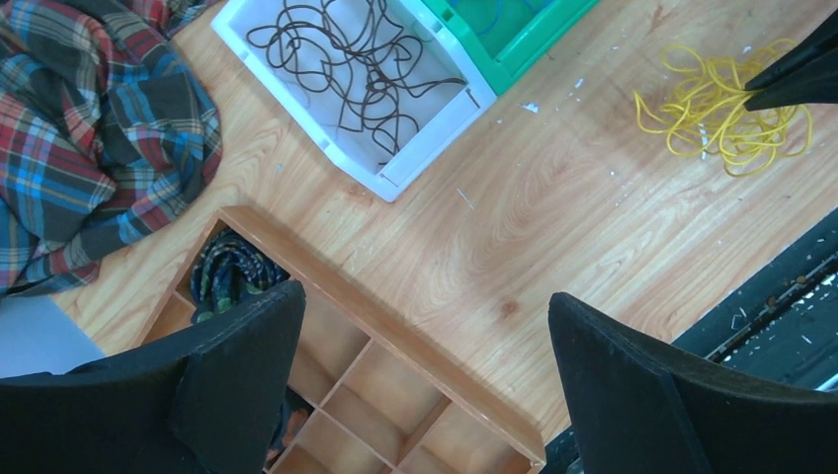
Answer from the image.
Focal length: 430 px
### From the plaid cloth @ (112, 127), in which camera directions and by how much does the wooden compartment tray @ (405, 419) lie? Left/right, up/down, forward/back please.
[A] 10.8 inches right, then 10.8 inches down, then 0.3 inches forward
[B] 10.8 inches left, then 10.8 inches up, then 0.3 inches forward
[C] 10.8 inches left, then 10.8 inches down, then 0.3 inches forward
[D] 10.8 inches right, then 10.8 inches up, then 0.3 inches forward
A

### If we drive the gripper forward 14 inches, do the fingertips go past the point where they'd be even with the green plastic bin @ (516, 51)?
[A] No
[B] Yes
B

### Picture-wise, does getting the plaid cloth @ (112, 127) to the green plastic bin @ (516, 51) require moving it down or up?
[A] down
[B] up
B

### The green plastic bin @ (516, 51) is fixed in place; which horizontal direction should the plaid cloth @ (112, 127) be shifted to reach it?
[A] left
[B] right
B

